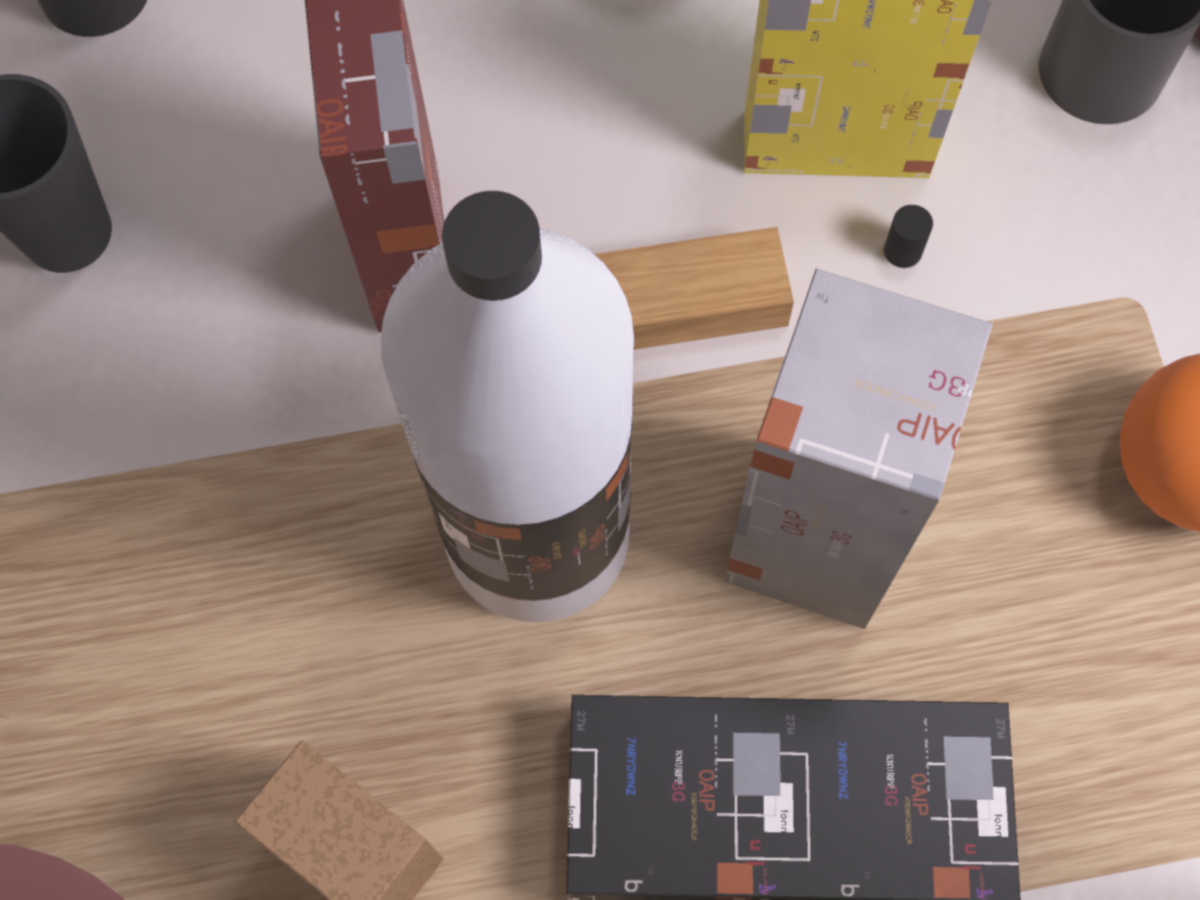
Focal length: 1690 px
Out of the bottle seen at (517, 406) and the spot at pixel (1198, 520), the one further from the camera is the spot at pixel (1198, 520).
Straight-line distance, the bottle seen at (517, 406) to the box seen at (374, 139): 18 cm.
Of the two, the cup seen at (61, 200) and the spot at pixel (851, 344), the one nearest the camera is the spot at pixel (851, 344).
Of the pair the spot at pixel (289, 783) and the spot at pixel (277, 271), the one farther out is the spot at pixel (277, 271).
The distance of the cup seen at (61, 200) from the spot at pixel (851, 344) is about 39 cm.
Looking at the spot at pixel (620, 779) and the spot at pixel (588, 257), the one further back is the spot at pixel (620, 779).
